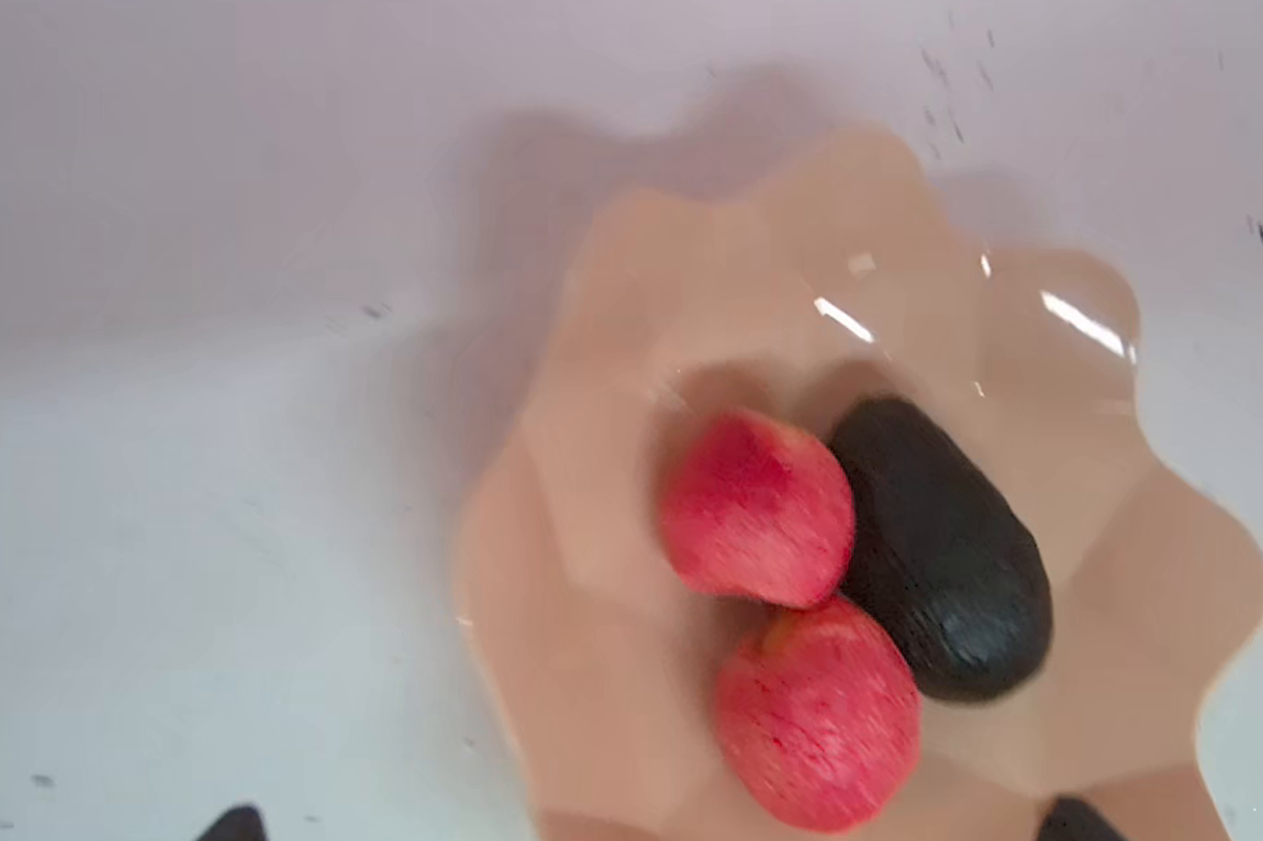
Could you tell me whether the small red apple @ (818, 715) would fit into a gap 3 centimetres wide?
Answer: Nope
please estimate depth for the dark avocado @ (947, 570)
Answer: Roughly 27.3 centimetres
the depth at the small red apple @ (818, 715)?
Answer: Roughly 25.0 centimetres
